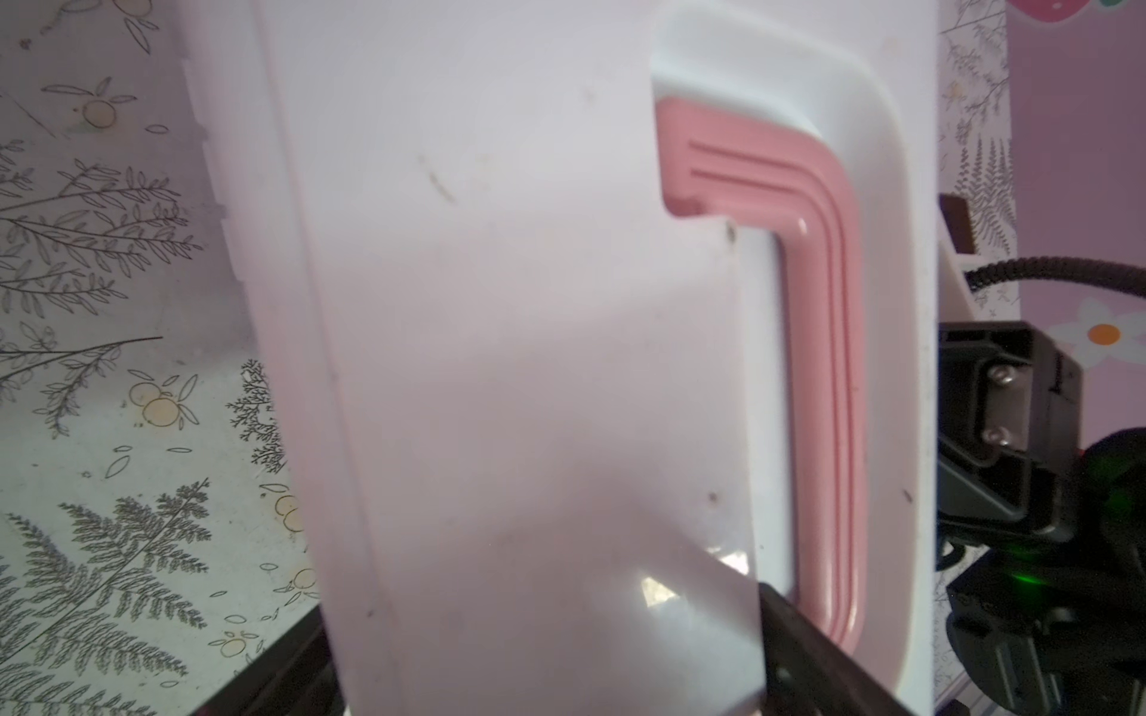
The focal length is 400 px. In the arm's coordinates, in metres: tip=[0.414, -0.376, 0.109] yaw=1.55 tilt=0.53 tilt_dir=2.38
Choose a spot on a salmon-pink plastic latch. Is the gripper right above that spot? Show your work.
Salmon-pink plastic latch: at (742, 167)
Going straight down, the gripper lands at: (473, 471)
Error right in the image: about 0.027 m
Error up in the image: about 0.088 m
Image right, in the arm's axes = (cos(yaw), sin(yaw)) = (cos(1.55), sin(1.55)) = (0.021, 1.000)
Image up, in the arm's axes = (-sin(yaw), cos(yaw)) = (-1.000, 0.021)
Move = error right * image right + error up * image up = 0.027 * (0.021, 1.000) + 0.088 * (-1.000, 0.021) = (-0.087, 0.029) m
Target = tip + move = (0.414, -0.376) + (-0.087, 0.029) = (0.327, -0.347) m
Distance to move = sqrt((-0.087)^2 + 0.029^2) = 0.092 m
Lined up (within 0.02 m)? 0.092 >= 0.02, so no
